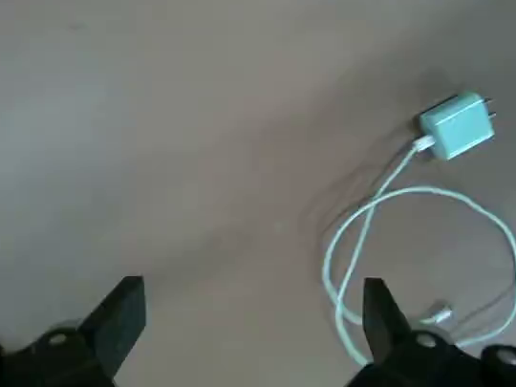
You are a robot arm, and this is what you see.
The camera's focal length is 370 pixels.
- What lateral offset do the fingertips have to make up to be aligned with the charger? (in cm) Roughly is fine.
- Should be 15 cm right.
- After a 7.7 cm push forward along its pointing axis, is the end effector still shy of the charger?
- yes
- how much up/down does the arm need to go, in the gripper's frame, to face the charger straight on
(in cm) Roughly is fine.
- Roughly 6 cm up.
